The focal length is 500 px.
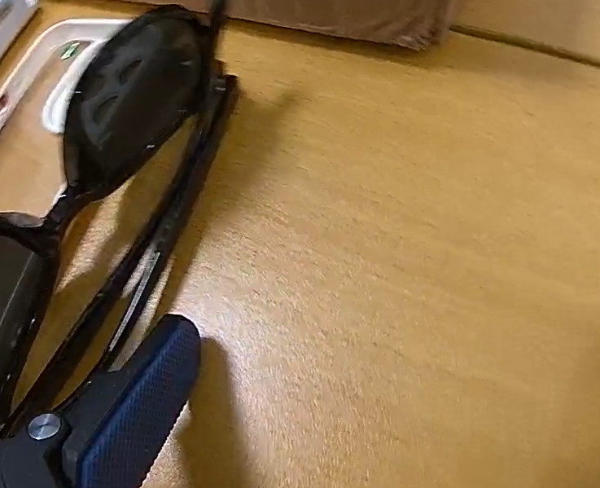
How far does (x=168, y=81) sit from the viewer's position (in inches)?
4.69

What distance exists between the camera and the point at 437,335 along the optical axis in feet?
0.365

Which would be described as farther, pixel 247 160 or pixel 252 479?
pixel 247 160

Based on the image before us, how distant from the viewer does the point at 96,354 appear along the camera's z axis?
0.124 m

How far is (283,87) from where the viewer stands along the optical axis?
0.154 m

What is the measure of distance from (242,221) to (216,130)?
30mm

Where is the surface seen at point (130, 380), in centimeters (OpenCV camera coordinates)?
(-3.3, 2.6, 9.0)

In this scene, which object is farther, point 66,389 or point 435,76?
point 435,76

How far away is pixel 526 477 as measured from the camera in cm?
9.3

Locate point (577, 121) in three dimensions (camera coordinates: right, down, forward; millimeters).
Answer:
(83, -36, 130)

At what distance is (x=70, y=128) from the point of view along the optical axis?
0.110 meters

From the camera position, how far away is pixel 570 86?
136 mm

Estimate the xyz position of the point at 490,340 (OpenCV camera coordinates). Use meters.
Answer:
(0.043, 0.023, 0.108)

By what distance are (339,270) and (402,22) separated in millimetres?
76

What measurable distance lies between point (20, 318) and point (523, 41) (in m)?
0.176

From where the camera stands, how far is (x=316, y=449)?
10.5cm

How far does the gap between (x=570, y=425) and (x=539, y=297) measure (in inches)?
1.28

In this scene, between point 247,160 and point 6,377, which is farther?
point 247,160

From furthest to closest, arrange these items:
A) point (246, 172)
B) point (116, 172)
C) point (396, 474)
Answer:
1. point (246, 172)
2. point (116, 172)
3. point (396, 474)

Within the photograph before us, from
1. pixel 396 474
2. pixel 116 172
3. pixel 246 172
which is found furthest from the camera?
pixel 246 172

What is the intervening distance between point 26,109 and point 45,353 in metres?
0.101

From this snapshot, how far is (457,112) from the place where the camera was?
13.9cm
